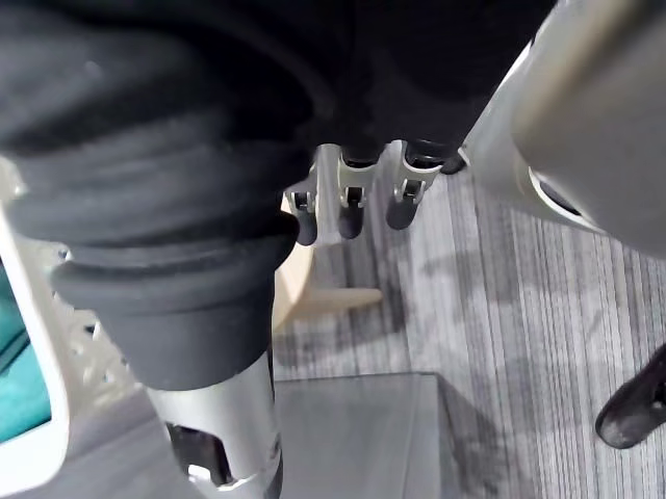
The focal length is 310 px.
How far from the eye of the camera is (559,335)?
514 mm

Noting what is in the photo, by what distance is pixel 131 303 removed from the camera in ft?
0.164

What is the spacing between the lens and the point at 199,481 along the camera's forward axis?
67 mm

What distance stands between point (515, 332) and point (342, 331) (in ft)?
0.991

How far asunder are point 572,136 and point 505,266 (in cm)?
46.7

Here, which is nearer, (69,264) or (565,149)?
(69,264)

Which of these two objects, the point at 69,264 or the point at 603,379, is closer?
the point at 69,264

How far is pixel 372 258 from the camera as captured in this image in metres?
0.604

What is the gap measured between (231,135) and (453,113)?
6.4 cm

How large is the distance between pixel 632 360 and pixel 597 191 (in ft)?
1.774

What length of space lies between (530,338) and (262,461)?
1.917 feet

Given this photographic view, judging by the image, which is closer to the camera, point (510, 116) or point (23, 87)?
point (23, 87)

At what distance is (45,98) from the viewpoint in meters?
0.035

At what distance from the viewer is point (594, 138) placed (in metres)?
0.113

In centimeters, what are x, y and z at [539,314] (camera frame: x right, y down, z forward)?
(35.8, 8.7, 52.1)

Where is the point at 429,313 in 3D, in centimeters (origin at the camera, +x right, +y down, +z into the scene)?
(19.3, 9.4, 57.4)

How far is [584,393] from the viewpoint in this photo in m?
0.504

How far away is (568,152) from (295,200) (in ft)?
0.387

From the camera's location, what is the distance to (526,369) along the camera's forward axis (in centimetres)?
52.9

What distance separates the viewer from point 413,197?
0.160m

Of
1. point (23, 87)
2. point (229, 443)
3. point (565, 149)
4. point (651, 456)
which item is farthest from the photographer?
point (651, 456)

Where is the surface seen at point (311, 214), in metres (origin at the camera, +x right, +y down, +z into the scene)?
(-0.006, -0.024, 0.157)

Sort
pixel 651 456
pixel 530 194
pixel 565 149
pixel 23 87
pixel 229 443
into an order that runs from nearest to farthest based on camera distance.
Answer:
pixel 23 87 → pixel 229 443 → pixel 565 149 → pixel 530 194 → pixel 651 456
